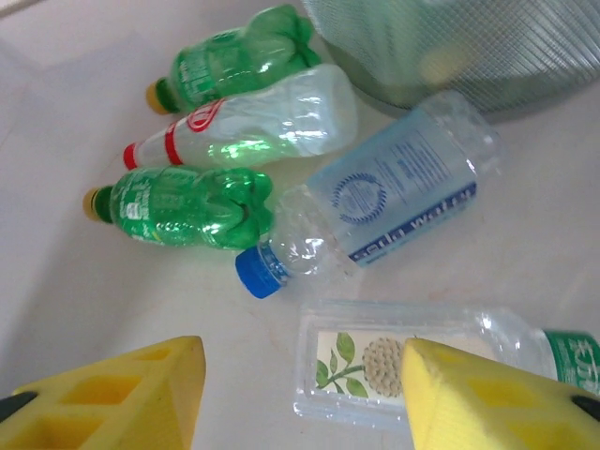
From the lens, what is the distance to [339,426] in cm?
21.5

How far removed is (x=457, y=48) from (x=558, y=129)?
9.7 centimetres

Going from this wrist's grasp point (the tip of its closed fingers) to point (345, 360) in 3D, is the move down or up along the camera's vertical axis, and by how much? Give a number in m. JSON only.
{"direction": "down", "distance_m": 0.028}

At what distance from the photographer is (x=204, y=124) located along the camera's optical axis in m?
0.259

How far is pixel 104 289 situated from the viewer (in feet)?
1.045

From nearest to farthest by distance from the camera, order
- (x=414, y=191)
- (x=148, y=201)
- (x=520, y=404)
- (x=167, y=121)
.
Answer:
(x=520, y=404) → (x=414, y=191) → (x=148, y=201) → (x=167, y=121)

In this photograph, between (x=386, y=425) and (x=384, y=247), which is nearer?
(x=386, y=425)

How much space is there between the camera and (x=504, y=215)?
0.217 metres

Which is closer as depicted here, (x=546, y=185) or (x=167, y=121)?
(x=546, y=185)

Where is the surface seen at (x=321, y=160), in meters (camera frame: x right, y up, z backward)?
(0.017, 0.048, -0.274)

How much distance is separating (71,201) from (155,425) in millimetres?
374

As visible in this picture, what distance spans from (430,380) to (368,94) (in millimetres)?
207

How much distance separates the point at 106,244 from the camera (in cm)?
33.5

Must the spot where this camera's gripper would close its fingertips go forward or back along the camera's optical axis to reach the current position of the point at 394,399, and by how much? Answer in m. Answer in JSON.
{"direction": "forward", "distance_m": 0.062}

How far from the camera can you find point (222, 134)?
253 millimetres

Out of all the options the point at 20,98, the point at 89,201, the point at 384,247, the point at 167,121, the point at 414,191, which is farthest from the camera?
the point at 20,98

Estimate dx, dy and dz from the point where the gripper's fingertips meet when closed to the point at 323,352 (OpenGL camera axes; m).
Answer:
(0.011, -0.026, -0.076)

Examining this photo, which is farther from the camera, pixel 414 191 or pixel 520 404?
pixel 414 191

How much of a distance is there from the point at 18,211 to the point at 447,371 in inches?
18.70

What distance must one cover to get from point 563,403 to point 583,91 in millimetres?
231

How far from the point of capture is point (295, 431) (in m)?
0.223

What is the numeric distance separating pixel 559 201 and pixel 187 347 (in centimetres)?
21.9

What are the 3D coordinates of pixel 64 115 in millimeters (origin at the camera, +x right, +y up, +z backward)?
(-274, 128, -427)

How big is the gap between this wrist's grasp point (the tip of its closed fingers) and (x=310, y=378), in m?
0.085

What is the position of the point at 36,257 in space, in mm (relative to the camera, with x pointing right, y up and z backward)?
(-263, -33, -366)

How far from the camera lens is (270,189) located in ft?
0.856

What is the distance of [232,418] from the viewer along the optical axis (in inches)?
9.49
